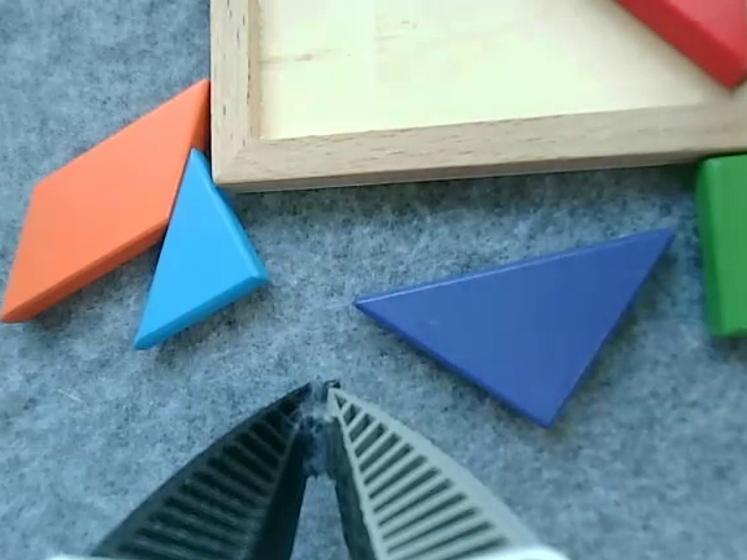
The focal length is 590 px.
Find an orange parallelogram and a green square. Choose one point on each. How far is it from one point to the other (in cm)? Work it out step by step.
Orange parallelogram: at (103, 208), depth ~ 13.7 cm
Green square: at (729, 187), depth ~ 11.4 cm
Gap in the image plane ~ 13.1 cm
Depth gap = 13.7 - 11.4 = 2.3 cm
Straight-line distance = sqrt(gap in the image plane**2 + depth gap**2) = sqrt(13.1**2 + 2.3**2) = 13.3 cm
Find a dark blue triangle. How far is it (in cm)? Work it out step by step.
Location: (521, 328)
Opposite edges: (513, 264), (549, 423)
Apparent size = sqrt((549 - 513)**2 + (423 - 264)**2) = 163 px
Physical size ~ 3.3 cm
Depth = focal length * physical size / apparent size = 590 * 3.3 / 163 = 11.9 cm
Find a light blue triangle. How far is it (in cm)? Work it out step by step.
Location: (209, 265)
Opposite edges: (163, 248), (266, 278)
Apparent size = sqrt((266 - 163)**2 + (278 - 248)**2) = 107 px
Physical size ~ 2.5 cm
Depth = focal length * physical size / apparent size = 590 * 2.5 / 107 = 13.8 cm
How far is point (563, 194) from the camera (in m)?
0.13
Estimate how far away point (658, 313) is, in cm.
12.3
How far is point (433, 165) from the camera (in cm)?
12.3
